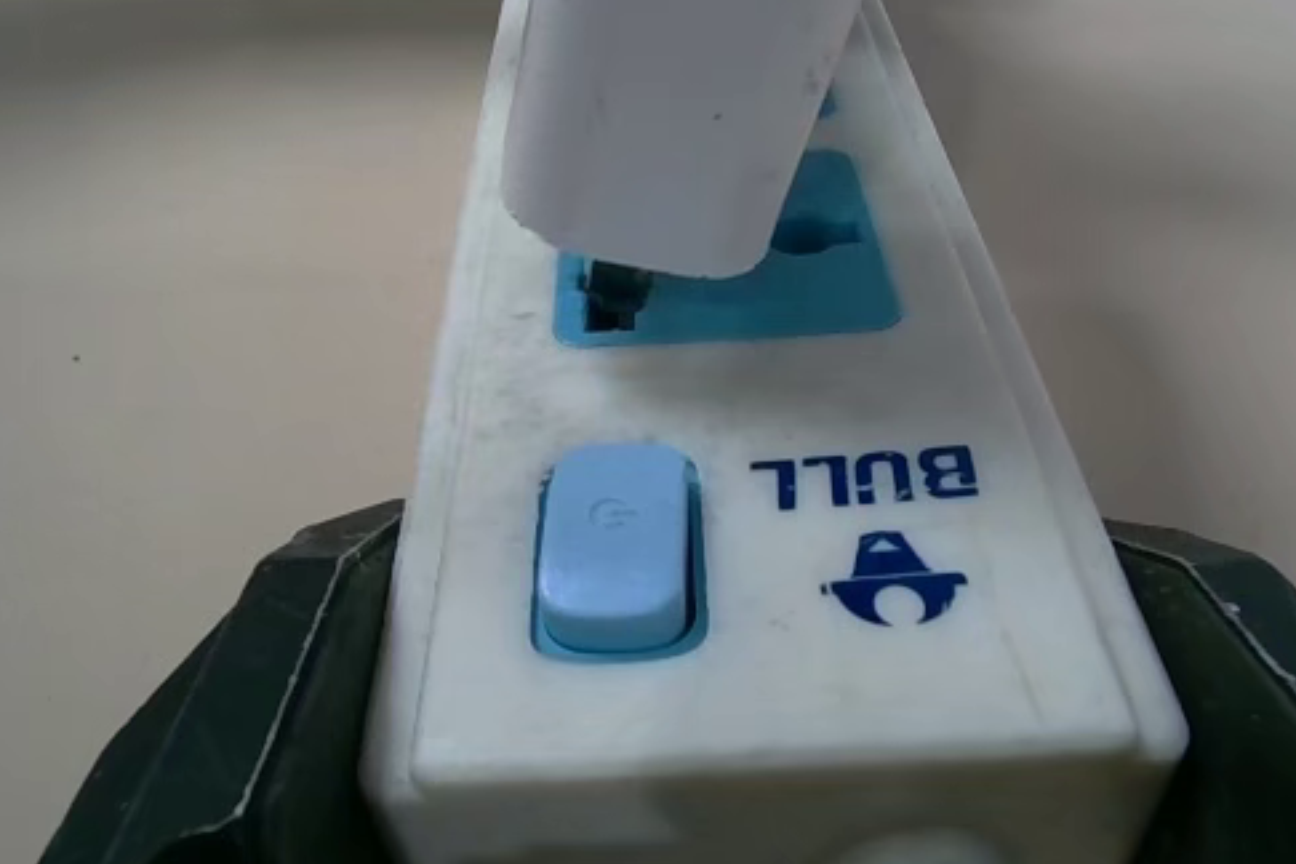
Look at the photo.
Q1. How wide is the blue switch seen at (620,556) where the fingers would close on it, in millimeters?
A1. I'd estimate 12 mm.

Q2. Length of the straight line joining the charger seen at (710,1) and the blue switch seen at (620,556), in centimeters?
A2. 3.8 cm or so.

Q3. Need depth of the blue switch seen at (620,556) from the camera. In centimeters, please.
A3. Approximately 7.4 cm.

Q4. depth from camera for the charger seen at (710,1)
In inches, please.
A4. I'd estimate 2.7 in.

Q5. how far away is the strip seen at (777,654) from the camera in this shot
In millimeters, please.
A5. It's 72 mm away.

